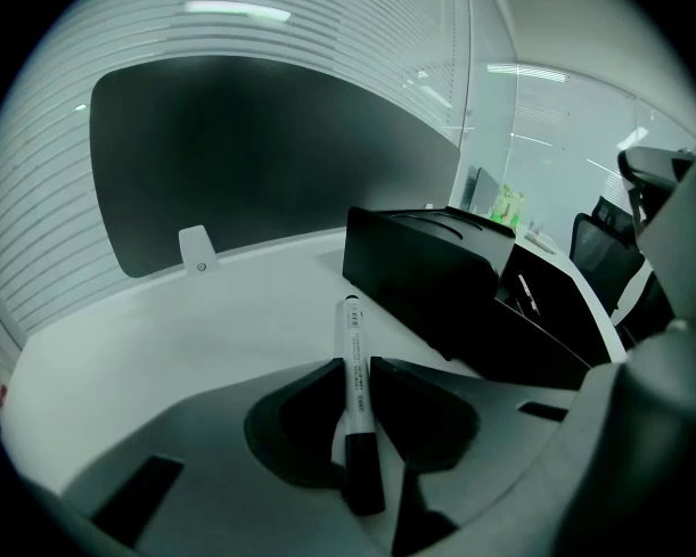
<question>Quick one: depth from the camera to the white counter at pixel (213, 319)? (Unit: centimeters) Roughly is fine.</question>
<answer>13 centimeters</answer>
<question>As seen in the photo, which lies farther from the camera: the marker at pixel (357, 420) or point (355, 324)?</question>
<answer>point (355, 324)</answer>
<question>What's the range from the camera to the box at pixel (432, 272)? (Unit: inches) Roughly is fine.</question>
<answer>4 inches</answer>
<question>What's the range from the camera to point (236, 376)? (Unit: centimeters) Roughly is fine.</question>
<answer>9 centimeters</answer>
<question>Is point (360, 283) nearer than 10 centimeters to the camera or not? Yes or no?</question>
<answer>no</answer>
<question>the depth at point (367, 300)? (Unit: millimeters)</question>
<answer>171 millimeters</answer>
